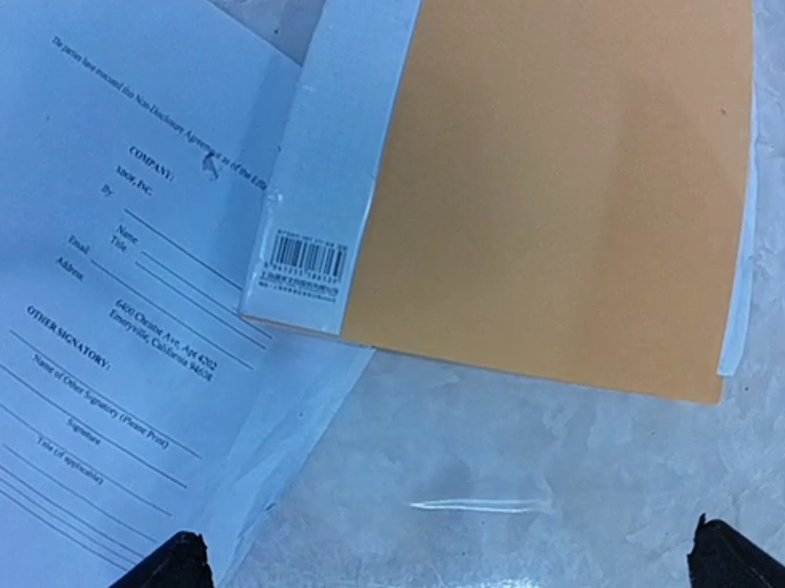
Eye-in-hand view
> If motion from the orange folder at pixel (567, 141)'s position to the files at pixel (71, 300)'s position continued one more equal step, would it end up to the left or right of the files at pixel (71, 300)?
left
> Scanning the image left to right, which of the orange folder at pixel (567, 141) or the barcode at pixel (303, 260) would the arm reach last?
the orange folder
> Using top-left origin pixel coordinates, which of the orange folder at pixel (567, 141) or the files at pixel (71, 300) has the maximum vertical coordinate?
the files
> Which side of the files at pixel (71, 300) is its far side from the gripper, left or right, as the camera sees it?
left
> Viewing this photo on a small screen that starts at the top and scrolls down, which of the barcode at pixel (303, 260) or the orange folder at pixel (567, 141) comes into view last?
the barcode
